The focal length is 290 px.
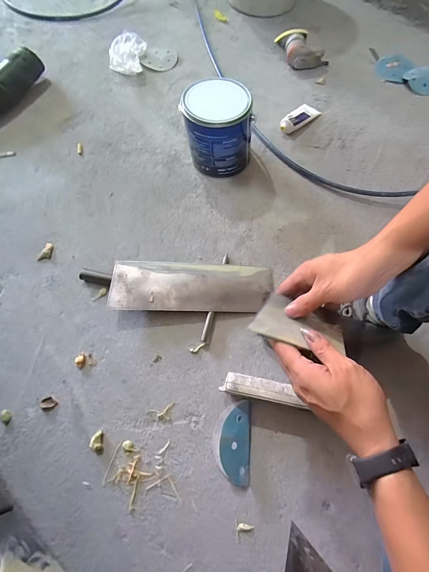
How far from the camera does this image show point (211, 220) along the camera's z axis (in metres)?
0.66

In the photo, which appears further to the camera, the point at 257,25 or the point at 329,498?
the point at 257,25

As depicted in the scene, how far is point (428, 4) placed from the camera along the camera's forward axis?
776 millimetres

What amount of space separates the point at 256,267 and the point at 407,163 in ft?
1.63

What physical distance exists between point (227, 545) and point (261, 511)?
0.209 feet

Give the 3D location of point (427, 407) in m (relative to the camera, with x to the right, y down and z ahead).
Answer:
(0.375, 0.208, 0.491)

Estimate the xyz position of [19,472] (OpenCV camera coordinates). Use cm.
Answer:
(-30.0, 28.7, 53.5)

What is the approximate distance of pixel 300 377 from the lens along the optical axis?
0.976 feet

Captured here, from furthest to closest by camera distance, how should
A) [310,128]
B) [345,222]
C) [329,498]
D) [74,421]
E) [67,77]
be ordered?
[67,77] → [310,128] → [345,222] → [74,421] → [329,498]

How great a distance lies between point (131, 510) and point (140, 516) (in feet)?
0.05

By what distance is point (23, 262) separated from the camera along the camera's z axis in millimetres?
654

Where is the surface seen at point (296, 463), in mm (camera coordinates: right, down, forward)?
(140, 284, 494)

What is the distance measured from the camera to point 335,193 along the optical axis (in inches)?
25.79

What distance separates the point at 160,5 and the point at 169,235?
85.7 cm

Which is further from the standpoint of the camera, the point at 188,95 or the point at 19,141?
the point at 19,141

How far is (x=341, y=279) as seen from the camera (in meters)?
0.31

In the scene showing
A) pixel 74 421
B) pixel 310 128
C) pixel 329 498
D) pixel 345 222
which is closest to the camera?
pixel 329 498

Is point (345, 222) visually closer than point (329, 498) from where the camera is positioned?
No

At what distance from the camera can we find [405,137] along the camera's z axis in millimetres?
705

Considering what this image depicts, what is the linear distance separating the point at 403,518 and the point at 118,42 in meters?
1.13

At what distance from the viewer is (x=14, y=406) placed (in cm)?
56.4

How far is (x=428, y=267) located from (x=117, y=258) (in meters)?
0.56

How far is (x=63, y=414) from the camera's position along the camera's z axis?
21.82 inches
